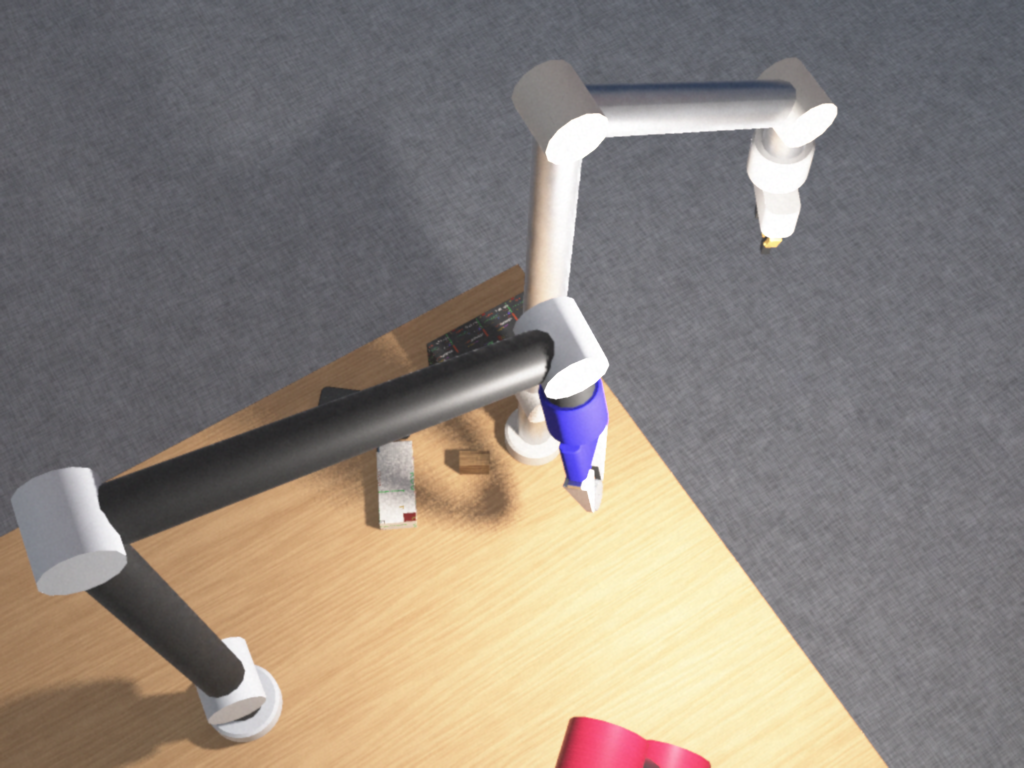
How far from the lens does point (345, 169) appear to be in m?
3.187

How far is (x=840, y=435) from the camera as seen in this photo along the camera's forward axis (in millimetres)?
2875

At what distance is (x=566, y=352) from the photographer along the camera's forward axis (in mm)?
1296

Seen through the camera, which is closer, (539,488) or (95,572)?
(95,572)

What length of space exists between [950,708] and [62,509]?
2.093m

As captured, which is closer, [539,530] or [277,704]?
[277,704]

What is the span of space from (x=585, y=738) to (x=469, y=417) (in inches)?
24.14

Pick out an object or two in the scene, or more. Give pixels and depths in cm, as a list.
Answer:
- box [396, 486]: 179.2 cm

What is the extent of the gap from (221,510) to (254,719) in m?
0.311

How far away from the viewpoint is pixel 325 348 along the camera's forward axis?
9.708ft

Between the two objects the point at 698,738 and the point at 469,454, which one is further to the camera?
the point at 469,454

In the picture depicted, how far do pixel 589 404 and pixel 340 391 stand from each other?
0.604 meters

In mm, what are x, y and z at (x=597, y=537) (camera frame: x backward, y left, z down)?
(-1790, -120, 215)

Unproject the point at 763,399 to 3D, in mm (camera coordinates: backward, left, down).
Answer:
(-2913, -575, 35)

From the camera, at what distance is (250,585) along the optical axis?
175.3 cm

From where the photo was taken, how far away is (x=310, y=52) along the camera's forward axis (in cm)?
335.5

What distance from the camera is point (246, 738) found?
1.637 m

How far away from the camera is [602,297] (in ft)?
9.940
